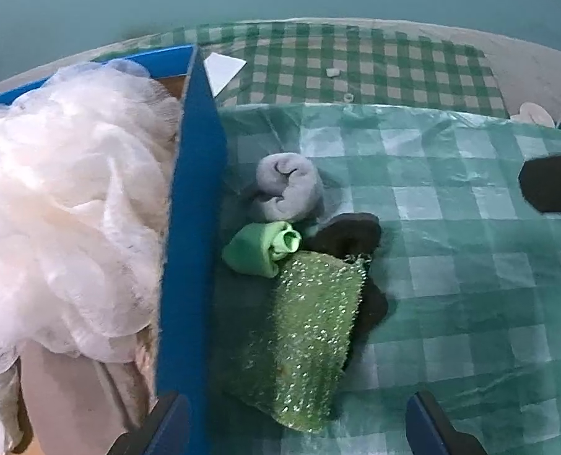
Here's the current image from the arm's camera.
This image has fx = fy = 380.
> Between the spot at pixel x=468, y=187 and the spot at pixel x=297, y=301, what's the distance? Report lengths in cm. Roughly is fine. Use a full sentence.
The distance of the spot at pixel x=468, y=187 from the spot at pixel x=297, y=301 is about 18 cm.
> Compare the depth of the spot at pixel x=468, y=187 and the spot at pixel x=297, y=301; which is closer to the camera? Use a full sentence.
Of the spot at pixel x=468, y=187 and the spot at pixel x=297, y=301, the camera is closer to the spot at pixel x=297, y=301.
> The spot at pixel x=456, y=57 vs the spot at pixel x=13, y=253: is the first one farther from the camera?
Yep.
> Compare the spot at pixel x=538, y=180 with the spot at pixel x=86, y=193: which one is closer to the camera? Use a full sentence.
The spot at pixel x=538, y=180 and the spot at pixel x=86, y=193 differ in depth, and the closer of them is the spot at pixel x=538, y=180.
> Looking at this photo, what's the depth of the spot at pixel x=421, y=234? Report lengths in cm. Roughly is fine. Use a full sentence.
The spot at pixel x=421, y=234 lies at roughly 27 cm from the camera.
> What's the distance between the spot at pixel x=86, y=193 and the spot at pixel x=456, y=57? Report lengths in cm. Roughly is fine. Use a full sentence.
The real-world distance between the spot at pixel x=86, y=193 and the spot at pixel x=456, y=57 is approximately 93 cm.
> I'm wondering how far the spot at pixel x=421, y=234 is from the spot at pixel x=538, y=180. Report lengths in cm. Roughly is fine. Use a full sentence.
The straight-line distance between the spot at pixel x=538, y=180 and the spot at pixel x=421, y=234 is 18 cm.
